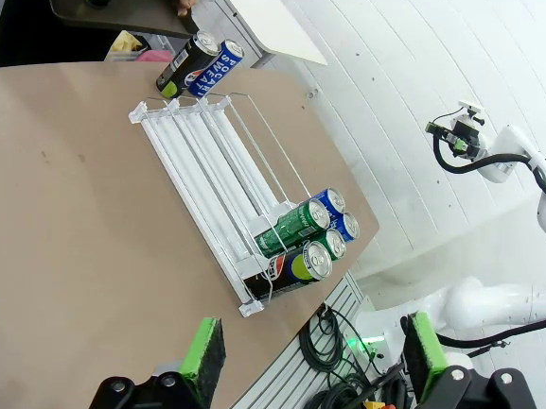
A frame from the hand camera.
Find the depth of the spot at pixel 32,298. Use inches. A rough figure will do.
It's roughly 12 in from the lens.
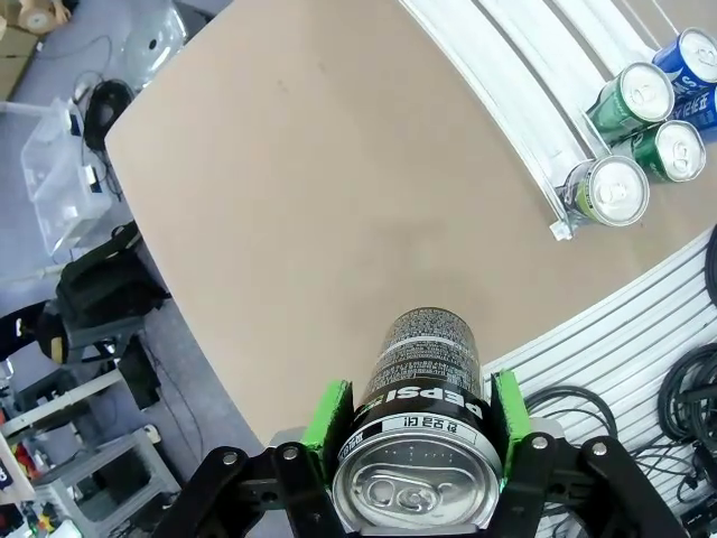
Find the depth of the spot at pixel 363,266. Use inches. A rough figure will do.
It's roughly 19 in from the lens.
